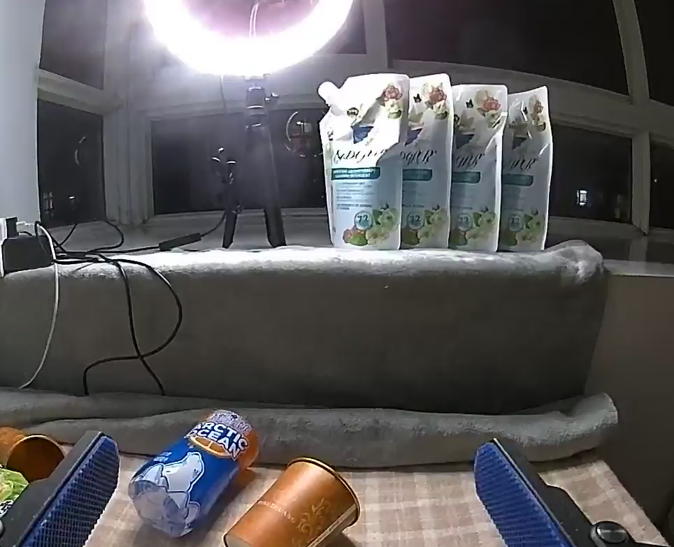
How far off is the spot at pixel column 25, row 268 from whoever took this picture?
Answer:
16.7 inches
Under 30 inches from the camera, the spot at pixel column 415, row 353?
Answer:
yes
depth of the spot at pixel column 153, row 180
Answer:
46.5 inches
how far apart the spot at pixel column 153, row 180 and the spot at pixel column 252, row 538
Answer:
45.5 inches
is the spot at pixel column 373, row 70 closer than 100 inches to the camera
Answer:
yes
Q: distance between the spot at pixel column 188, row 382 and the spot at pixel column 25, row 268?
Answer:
9.9 inches
